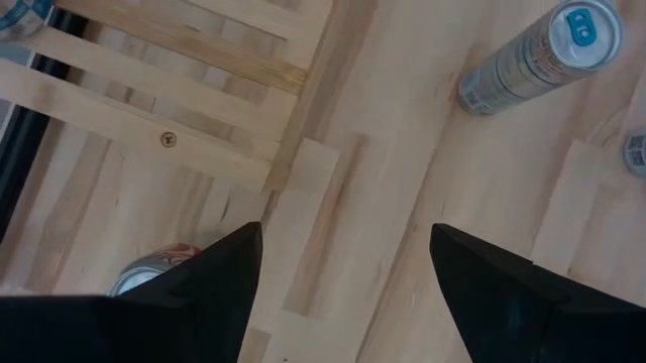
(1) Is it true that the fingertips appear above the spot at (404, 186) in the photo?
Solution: no
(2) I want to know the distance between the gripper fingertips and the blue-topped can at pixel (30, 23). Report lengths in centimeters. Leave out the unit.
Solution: 19.4
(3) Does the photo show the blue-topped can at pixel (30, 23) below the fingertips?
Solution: no
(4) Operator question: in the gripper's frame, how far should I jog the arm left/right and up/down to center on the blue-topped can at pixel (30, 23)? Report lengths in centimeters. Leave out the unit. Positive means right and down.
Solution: [-15.8, -7.6]
